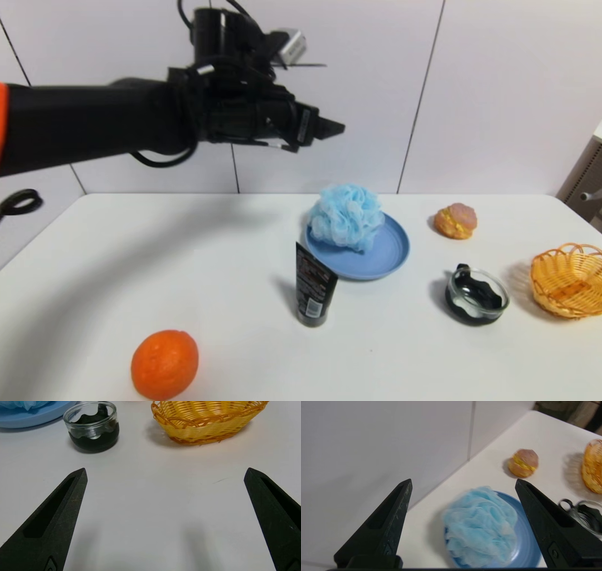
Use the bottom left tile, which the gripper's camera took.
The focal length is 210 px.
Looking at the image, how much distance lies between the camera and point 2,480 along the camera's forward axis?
0.913ft

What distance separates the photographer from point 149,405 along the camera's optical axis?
1.367ft

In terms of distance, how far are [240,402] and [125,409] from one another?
21.0cm

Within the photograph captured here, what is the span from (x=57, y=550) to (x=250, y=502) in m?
0.209

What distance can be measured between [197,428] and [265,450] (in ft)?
0.340

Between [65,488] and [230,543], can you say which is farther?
[230,543]

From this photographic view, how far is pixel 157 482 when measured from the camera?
0.260 metres

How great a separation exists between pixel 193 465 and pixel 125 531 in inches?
5.15

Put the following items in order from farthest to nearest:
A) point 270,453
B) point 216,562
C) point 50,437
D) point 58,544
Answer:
point 50,437, point 270,453, point 216,562, point 58,544

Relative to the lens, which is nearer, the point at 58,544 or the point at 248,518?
the point at 58,544

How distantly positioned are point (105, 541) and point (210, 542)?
0.102 meters

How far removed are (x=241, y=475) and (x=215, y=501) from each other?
0.058 meters

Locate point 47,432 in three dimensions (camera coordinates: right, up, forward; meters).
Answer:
(-0.185, 0.096, 0.366)

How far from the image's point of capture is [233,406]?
34.3cm

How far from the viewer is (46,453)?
0.319 metres

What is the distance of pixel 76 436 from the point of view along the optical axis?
0.965 feet

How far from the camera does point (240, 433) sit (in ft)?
1.076

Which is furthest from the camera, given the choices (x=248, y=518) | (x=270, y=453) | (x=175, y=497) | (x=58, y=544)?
(x=270, y=453)

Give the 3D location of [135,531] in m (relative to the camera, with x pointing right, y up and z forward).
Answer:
(-0.015, -0.046, 0.212)

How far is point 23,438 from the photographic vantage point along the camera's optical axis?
0.356 metres

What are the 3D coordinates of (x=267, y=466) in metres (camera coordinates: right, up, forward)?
(0.152, 0.025, 0.271)

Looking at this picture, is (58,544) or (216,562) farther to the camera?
(216,562)

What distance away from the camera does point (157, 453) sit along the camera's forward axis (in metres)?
0.304
